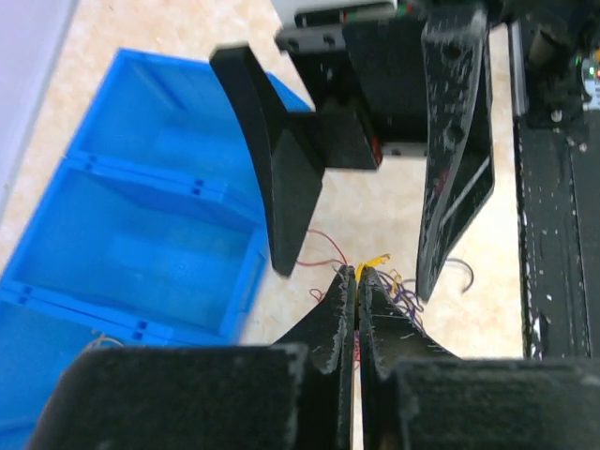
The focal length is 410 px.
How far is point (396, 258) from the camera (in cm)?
49.7
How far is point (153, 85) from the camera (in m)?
0.54
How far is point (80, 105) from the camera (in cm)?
61.5
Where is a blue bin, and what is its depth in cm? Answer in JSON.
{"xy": [142, 248], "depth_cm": 52.9}
